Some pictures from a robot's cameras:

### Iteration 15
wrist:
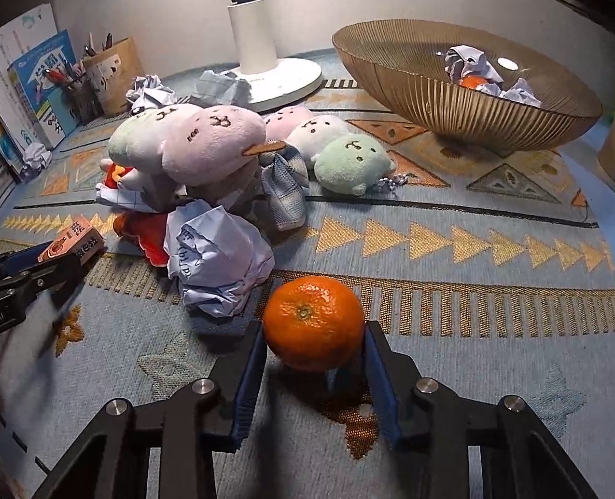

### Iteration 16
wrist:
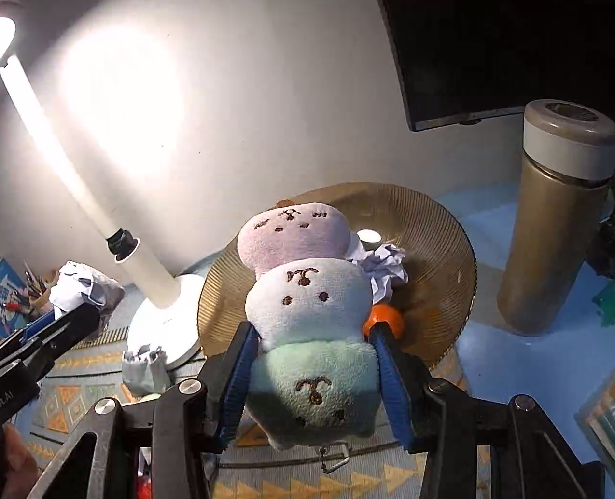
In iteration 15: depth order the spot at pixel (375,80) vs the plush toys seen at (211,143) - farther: The spot at pixel (375,80).
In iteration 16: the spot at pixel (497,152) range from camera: 352 millimetres.
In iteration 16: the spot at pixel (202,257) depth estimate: 442 millimetres.
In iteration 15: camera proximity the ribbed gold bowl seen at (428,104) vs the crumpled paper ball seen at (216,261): The crumpled paper ball.
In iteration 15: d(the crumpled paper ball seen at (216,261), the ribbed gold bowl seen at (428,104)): 159 millimetres.
